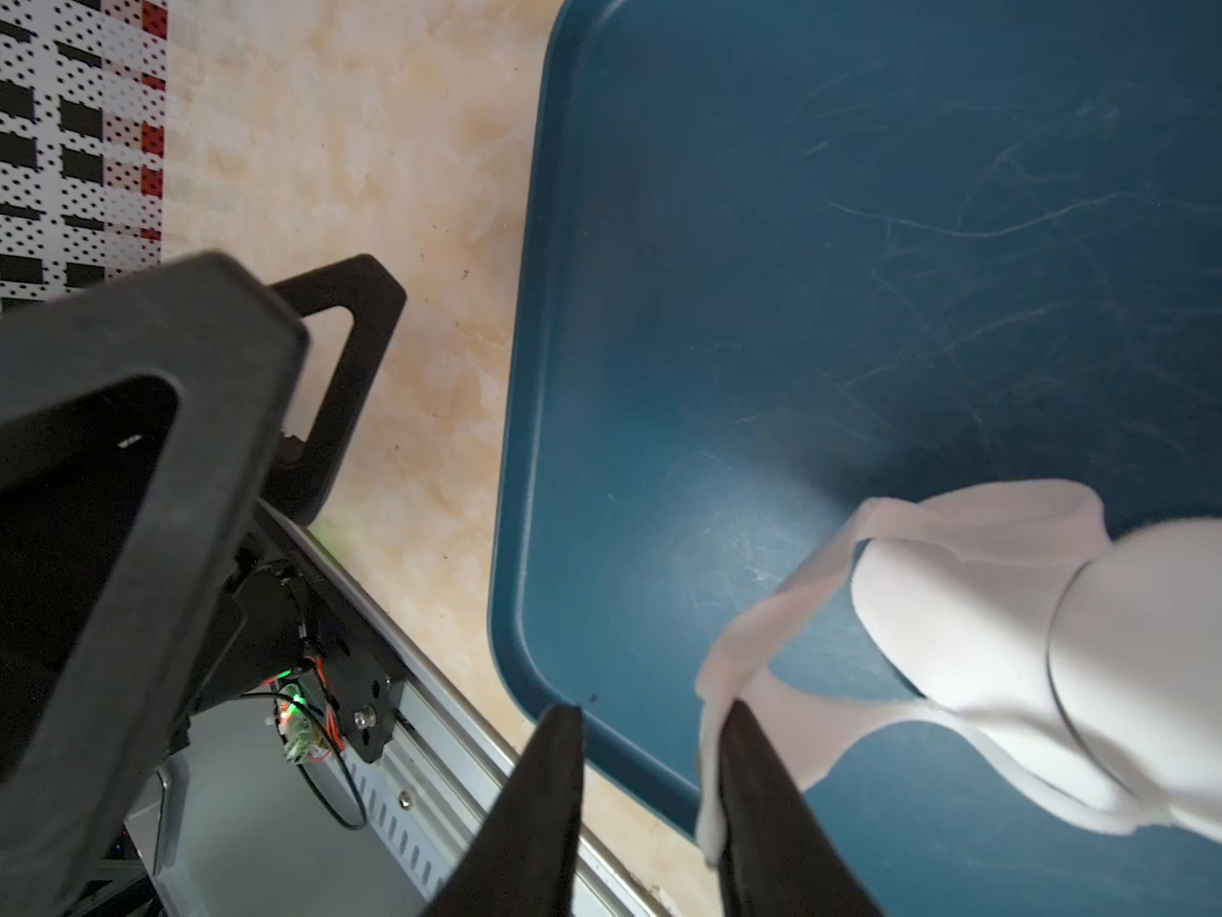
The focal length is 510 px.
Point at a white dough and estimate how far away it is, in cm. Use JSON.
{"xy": [971, 620], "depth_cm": 13.2}
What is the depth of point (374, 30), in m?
0.241
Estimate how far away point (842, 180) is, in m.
0.142
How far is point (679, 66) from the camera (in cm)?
16.3
